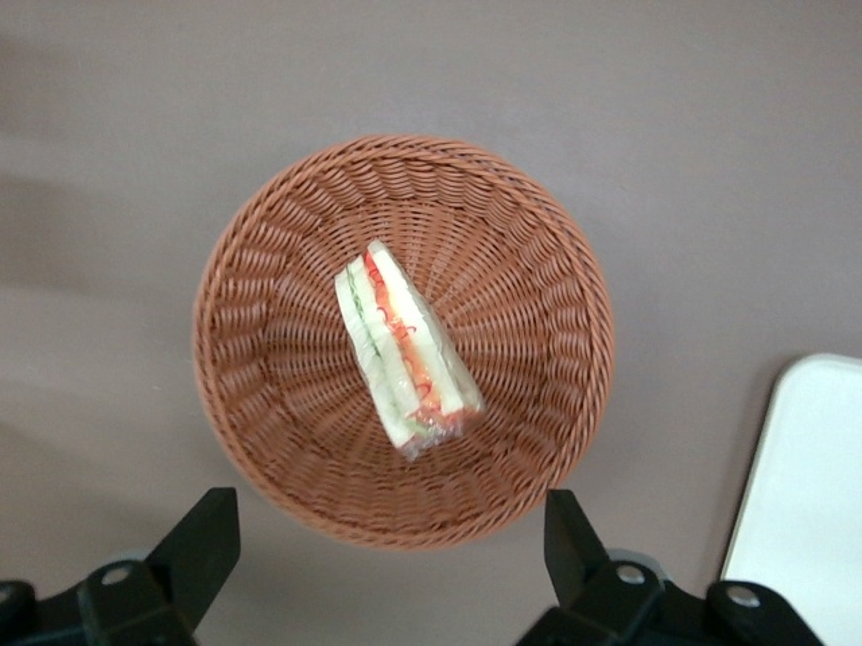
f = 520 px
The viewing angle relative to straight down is 7 degrees.
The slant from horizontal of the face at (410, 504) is 58 degrees.
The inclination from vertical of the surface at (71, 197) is 90 degrees.
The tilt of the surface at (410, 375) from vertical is 46 degrees.
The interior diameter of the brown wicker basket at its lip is 27.4 centimetres.
